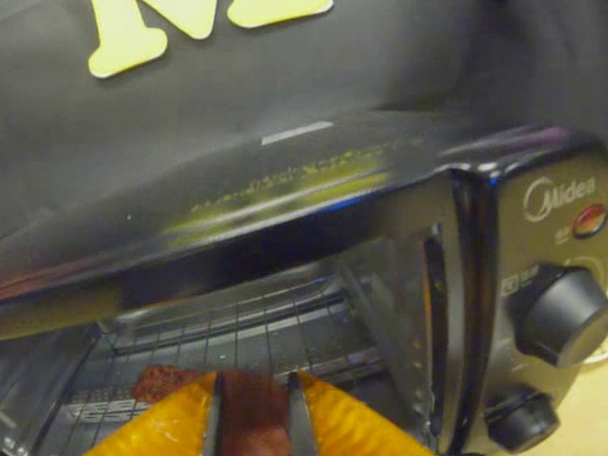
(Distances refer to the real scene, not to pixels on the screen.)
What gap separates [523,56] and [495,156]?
593mm

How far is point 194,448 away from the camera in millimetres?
85

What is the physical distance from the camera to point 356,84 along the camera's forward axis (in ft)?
1.490

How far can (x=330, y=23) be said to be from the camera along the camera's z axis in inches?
16.84

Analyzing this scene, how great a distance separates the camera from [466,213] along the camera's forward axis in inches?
3.22

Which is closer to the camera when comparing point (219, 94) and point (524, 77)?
point (219, 94)

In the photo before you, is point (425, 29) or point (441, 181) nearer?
point (441, 181)

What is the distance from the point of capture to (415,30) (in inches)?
17.28

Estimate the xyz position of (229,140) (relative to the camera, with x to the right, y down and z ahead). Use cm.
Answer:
(-9.2, -12.8, 45.0)

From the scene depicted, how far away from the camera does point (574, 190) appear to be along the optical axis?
7.7cm

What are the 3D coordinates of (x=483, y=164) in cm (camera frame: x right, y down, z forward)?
(4.2, -1.7, 7.7)

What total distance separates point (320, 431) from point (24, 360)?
0.213 m

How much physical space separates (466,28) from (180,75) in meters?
0.432

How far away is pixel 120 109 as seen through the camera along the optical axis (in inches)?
16.38

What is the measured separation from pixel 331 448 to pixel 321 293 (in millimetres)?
235

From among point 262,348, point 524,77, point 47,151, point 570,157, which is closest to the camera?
point 570,157

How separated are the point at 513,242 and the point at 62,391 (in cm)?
29.5

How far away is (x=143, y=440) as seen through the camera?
84 mm

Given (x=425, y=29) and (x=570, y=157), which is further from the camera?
(x=425, y=29)

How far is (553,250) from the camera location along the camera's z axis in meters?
0.084

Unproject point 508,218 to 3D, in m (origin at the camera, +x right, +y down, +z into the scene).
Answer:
(0.049, -0.003, 0.078)

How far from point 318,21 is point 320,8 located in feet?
0.081

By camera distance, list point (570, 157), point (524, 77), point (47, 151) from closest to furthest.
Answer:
point (570, 157)
point (47, 151)
point (524, 77)
